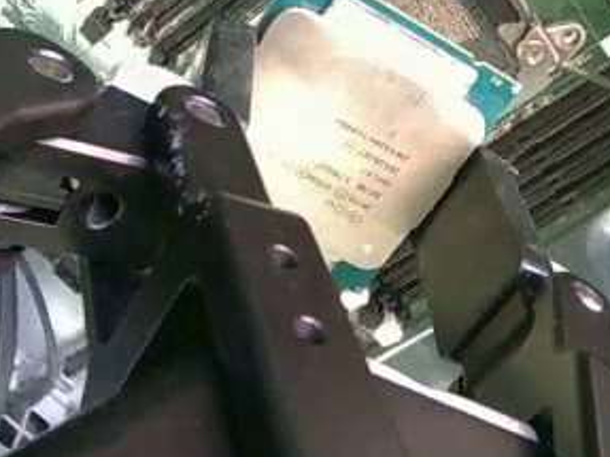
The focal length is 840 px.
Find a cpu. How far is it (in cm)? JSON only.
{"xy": [375, 124], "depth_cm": 14.5}
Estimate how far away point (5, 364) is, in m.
0.256
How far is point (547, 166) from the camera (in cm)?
28.7
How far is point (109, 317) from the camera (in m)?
0.105
